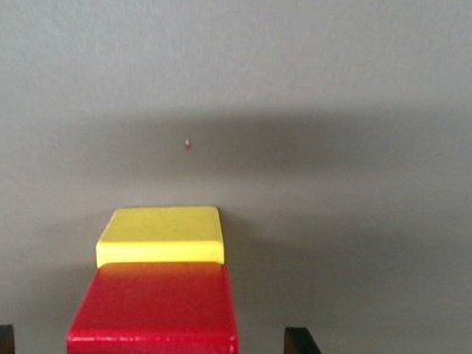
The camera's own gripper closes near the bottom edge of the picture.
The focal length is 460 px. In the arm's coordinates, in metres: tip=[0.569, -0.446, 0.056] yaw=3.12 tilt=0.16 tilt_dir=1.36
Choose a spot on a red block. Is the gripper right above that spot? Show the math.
Red block: pixel (152, 348)
Spot straight below the gripper: (150, 337)
Gap right in the image: about 0.004 m
Gap up in the image: about 0.015 m (measured in the arm's xy plane; from this camera angle, the point appears below the landing spot)
Image right, in the arm's axes = (cos(yaw), sin(yaw)) = (cos(3.12), sin(3.12)) = (-1.000, 0.022)
Image up, in the arm's axes = (-sin(yaw), cos(yaw)) = (-0.022, -1.000)
Move = gap right * image right + gap up * image up = 0.004 * (-1.000, 0.022) + 0.015 * (-0.022, -1.000) = (-0.004, -0.015) m
Target = tip + move = (0.569, -0.446) + (-0.004, -0.015) = (0.565, -0.461) m
Length of the move = sqrt((-0.004)^2 + (-0.015)^2) = 0.016 m
Lined up (within 0.02 m)? 0.016 < 0.02, so yes
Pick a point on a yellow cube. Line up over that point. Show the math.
Yellow cube: pixel (158, 236)
Spot straight below the gripper: (150, 337)
Gap right in the image: about 0.001 m
Gap up in the image: about 0.027 m
Image right, in the arm's axes = (cos(yaw), sin(yaw)) = (cos(3.12), sin(3.12)) = (-1.000, 0.022)
Image up, in the arm's axes = (-sin(yaw), cos(yaw)) = (-0.022, -1.000)
Move = gap right * image right + gap up * image up = 0.001 * (-1.000, 0.022) + 0.027 * (-0.022, -1.000) = (-0.002, -0.027) m
Target = tip + move = (0.569, -0.446) + (-0.002, -0.027) = (0.567, -0.473) m
Length of the move = sqrt((-0.002)^2 + (-0.027)^2) = 0.027 m
Lined up before moving (within 0.02 m)? 0.027 >= 0.02, so no
